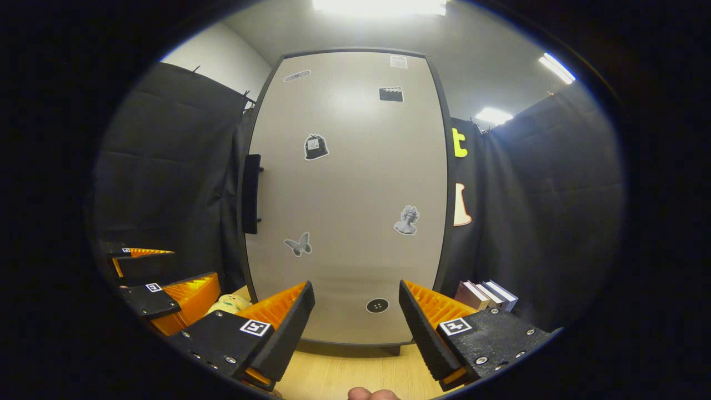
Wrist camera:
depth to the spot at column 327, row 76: 27.5 cm.
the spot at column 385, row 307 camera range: 29.0 cm.
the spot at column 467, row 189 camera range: 99.2 cm.
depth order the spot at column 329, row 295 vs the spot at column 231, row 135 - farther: The spot at column 231, row 135.
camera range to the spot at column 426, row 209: 27.4 cm.
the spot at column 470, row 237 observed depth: 87.0 cm.
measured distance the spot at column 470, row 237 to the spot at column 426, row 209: 83.5 cm.
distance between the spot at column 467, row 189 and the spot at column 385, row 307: 102.4 cm.
